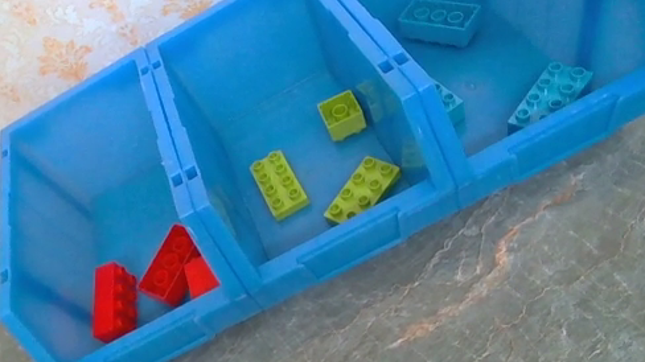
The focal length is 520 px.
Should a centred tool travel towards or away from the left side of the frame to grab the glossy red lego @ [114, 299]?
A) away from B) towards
B
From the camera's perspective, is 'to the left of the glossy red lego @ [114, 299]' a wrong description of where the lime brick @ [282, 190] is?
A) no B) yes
B
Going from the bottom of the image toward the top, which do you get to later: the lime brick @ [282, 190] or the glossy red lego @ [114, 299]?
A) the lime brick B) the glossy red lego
A
